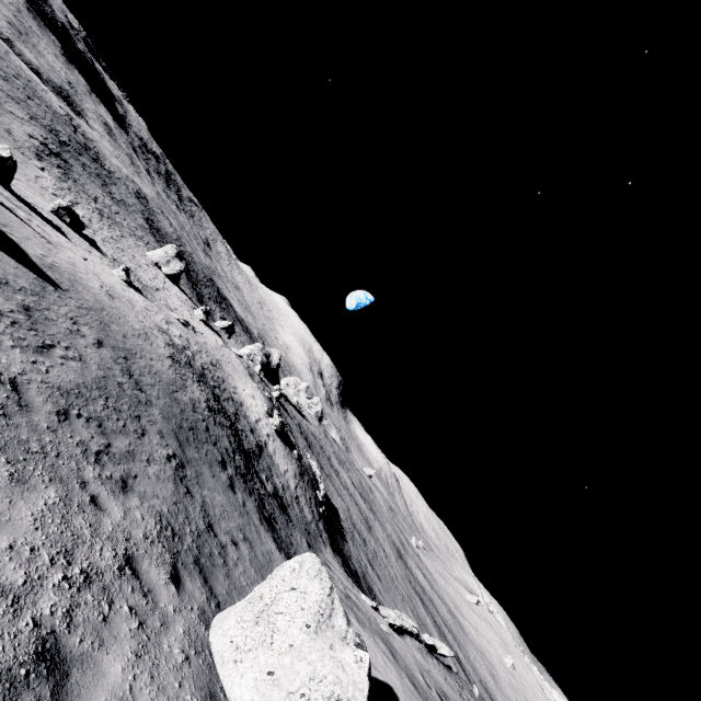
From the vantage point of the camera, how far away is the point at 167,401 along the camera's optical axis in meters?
14.1

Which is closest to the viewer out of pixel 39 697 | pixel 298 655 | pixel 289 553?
pixel 39 697

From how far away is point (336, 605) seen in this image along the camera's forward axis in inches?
259

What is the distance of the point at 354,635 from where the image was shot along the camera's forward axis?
6445mm

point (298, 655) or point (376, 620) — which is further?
point (376, 620)

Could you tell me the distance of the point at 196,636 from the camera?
18.9 feet

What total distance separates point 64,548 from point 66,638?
134cm

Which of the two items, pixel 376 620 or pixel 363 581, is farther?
pixel 363 581

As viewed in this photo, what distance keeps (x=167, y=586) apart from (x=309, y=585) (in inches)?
97.7

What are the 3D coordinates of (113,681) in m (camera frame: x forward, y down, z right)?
(4.05, 3.83, -2.74)

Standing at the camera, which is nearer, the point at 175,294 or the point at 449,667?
the point at 449,667

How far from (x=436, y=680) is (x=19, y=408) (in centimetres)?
2101

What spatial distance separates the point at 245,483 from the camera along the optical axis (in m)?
16.5

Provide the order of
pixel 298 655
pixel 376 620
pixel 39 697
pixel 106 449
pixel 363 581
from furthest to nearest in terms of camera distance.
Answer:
pixel 363 581 > pixel 376 620 > pixel 106 449 > pixel 298 655 > pixel 39 697

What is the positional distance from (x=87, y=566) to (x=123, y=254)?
49454 mm

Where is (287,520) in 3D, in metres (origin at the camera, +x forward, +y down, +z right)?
(18.92, 9.19, -3.40)

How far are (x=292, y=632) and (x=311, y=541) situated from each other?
57.4 feet

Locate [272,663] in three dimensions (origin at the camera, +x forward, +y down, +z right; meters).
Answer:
(5.64, 5.03, -1.26)

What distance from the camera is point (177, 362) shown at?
20.9 metres

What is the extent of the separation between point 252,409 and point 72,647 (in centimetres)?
3011

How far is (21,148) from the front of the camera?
1570 inches

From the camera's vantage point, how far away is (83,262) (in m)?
21.3

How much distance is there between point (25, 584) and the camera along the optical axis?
412 cm
